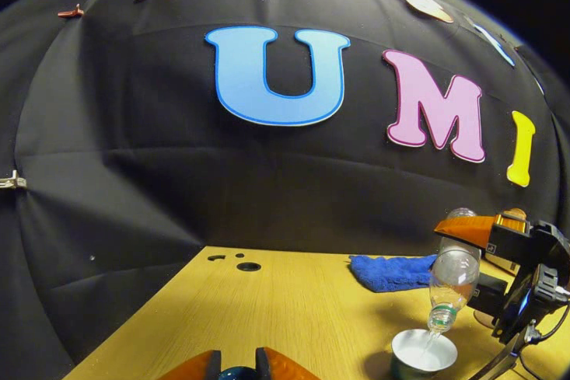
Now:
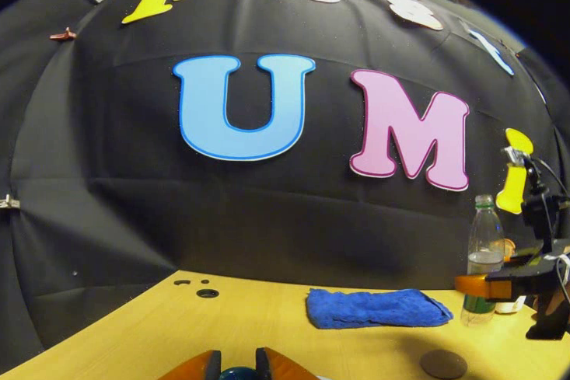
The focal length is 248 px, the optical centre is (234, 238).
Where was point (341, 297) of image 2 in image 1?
[385, 261]
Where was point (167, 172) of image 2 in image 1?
[200, 139]
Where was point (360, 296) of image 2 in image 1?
[400, 261]
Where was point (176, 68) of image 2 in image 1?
[209, 36]
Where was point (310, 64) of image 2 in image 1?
[345, 40]
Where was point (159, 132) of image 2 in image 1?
[188, 100]
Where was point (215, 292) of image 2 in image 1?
[256, 265]
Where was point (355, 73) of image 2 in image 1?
[386, 52]
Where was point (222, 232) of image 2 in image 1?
[260, 202]
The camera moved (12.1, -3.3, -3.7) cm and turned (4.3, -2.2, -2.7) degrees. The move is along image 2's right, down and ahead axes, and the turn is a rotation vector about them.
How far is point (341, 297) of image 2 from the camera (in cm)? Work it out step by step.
Same point in image 1: (385, 261)
Lens distortion: too large to triangulate
Depth by eye ≈ 50.5 cm
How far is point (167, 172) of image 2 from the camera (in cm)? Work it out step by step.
Same point in image 1: (200, 139)
Lens distortion: too large to triangulate
Depth by eye ≈ 58.5 cm
